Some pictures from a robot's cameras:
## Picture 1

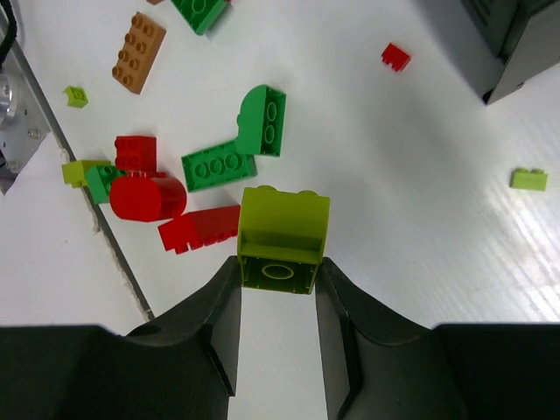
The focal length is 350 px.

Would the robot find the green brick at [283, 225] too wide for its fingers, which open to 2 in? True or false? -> False
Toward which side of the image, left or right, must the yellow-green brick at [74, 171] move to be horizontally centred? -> Right
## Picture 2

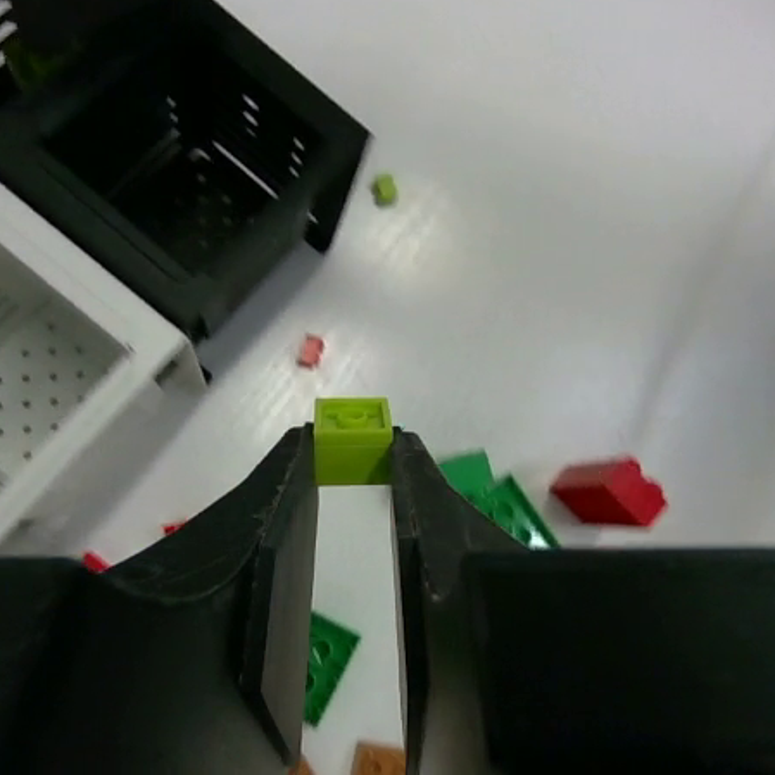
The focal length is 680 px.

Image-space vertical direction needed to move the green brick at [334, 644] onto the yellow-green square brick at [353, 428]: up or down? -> Up
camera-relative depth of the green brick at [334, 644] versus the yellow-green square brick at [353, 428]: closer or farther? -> Farther
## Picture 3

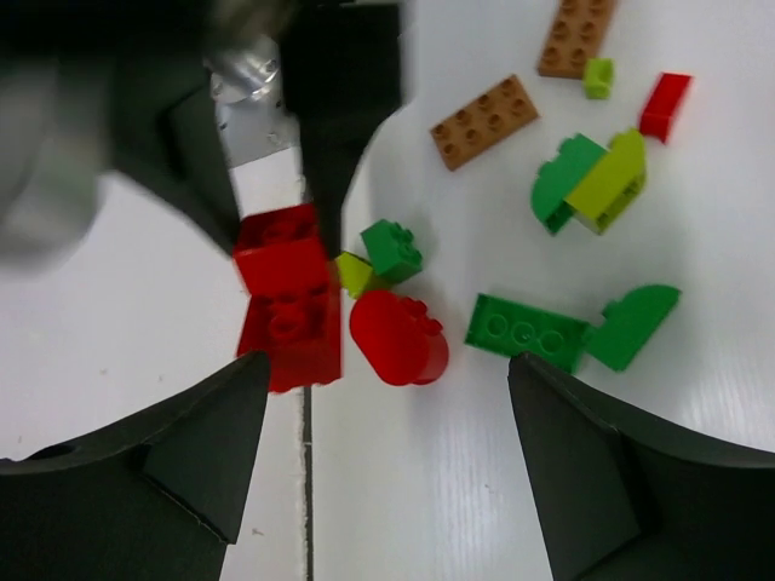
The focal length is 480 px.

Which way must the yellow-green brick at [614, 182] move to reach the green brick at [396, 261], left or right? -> Left
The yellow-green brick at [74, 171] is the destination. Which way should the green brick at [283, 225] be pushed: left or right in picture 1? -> Left
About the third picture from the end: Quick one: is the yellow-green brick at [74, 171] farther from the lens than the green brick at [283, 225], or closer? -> Farther
